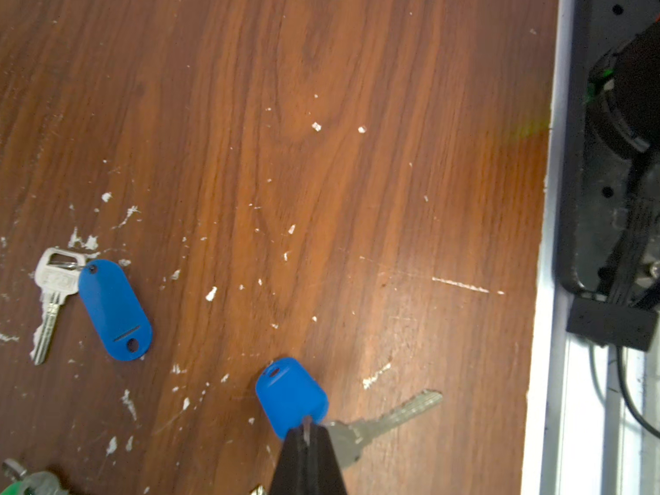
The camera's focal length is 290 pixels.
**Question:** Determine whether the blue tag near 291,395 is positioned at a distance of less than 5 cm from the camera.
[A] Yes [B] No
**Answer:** B

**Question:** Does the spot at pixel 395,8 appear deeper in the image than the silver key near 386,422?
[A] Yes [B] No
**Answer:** A

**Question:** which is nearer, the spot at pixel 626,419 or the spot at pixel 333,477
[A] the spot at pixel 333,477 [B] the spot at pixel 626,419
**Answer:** A

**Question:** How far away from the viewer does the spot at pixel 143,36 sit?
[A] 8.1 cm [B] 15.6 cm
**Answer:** B

